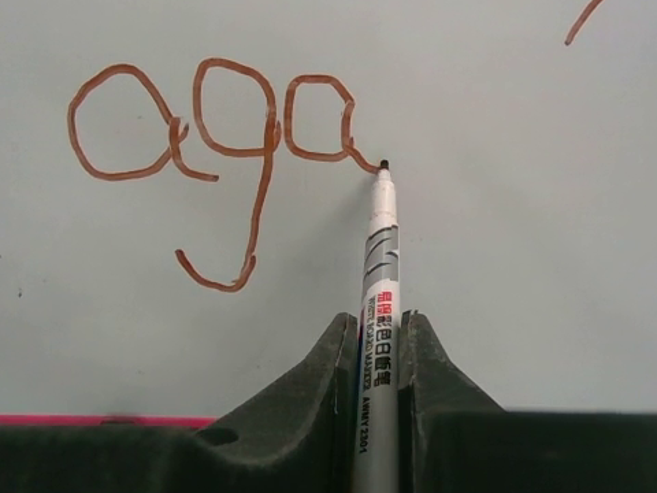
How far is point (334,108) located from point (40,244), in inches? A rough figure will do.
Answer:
I'd say 4 inches.
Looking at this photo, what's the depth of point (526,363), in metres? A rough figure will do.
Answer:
Somewhere near 0.26 metres.
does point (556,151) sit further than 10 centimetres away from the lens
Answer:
Yes.
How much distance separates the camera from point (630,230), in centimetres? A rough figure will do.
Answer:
Maybe 22 centimetres.
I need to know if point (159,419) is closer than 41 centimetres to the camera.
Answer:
Yes.
